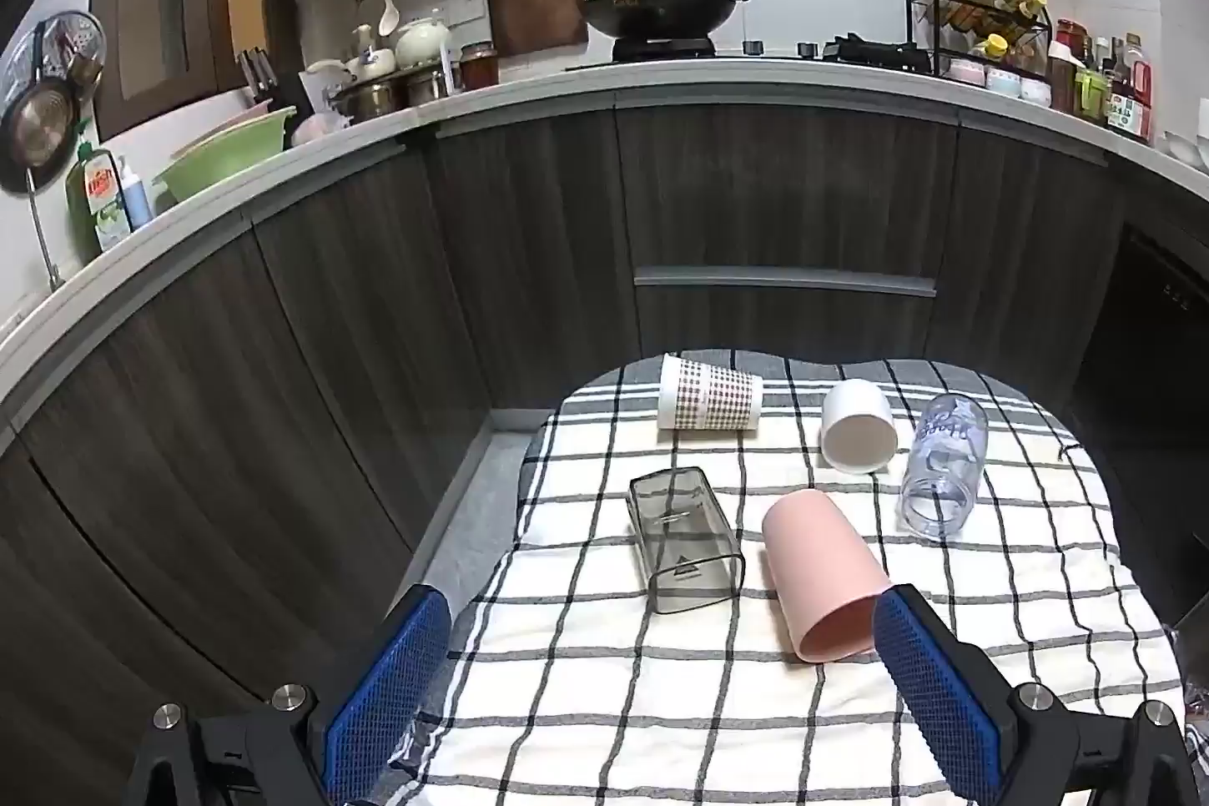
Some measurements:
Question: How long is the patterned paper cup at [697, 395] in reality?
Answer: 9.5 centimetres

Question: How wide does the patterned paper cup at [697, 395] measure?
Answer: 5.8 centimetres

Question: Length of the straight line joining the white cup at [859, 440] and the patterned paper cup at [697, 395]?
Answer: 14.9 centimetres

